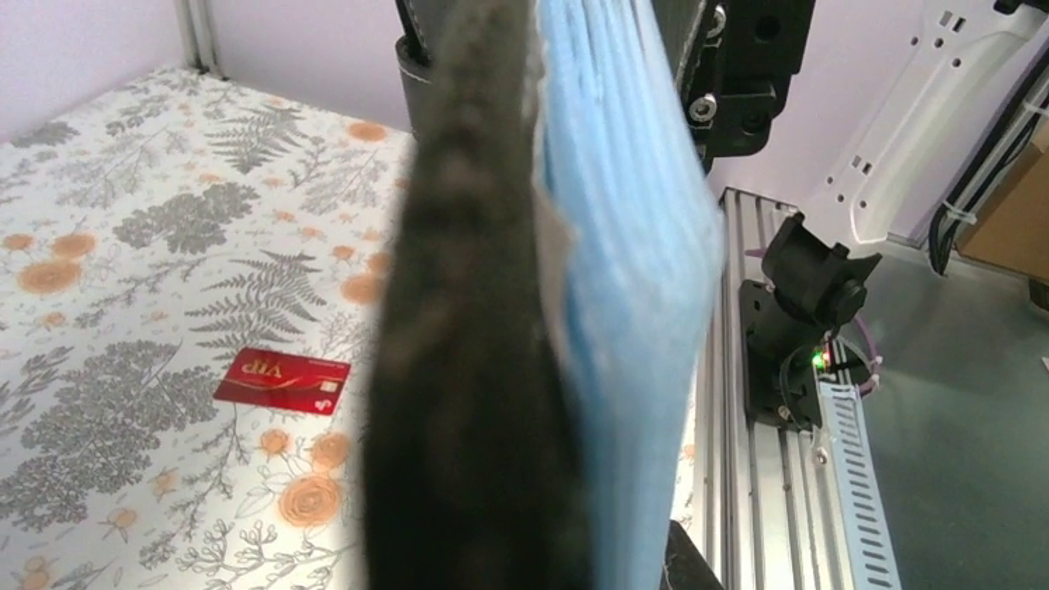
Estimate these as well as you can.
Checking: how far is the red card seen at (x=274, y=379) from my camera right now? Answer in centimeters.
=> ~46.3 cm
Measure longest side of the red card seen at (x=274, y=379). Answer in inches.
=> ~3.3 in
